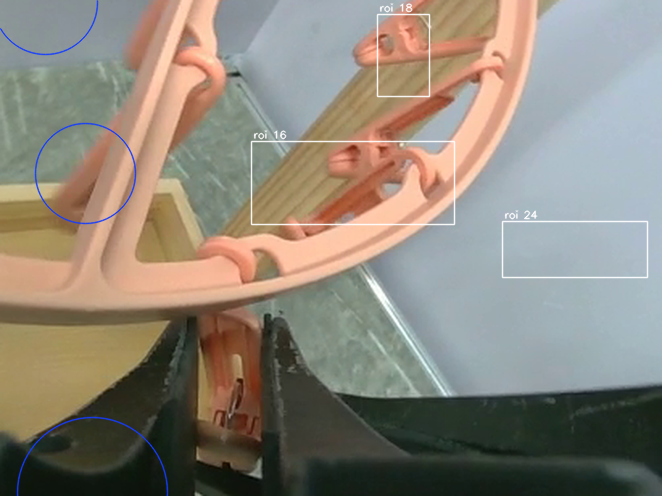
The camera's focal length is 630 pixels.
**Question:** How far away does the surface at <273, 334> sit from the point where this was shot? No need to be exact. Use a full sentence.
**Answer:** Measured from the camera, the surface at <273, 334> is 128 mm away.

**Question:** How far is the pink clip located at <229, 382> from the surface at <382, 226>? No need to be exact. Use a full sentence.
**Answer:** From the pink clip located at <229, 382> to the surface at <382, 226> it is 51 mm.

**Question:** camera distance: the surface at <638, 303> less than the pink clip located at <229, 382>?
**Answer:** no

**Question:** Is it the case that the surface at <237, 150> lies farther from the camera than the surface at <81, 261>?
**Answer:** yes

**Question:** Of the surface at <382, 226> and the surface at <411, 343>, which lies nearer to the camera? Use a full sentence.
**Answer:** Between the surface at <382, 226> and the surface at <411, 343>, the one that comes first in depth is the surface at <382, 226>.

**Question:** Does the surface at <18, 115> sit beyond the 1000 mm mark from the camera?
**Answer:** no

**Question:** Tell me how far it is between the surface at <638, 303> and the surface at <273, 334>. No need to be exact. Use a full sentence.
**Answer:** The direct distance between the surface at <638, 303> and the surface at <273, 334> works out to 580 mm.

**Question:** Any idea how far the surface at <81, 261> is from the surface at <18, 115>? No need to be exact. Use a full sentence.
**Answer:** The surface at <81, 261> and the surface at <18, 115> are 536 mm apart.

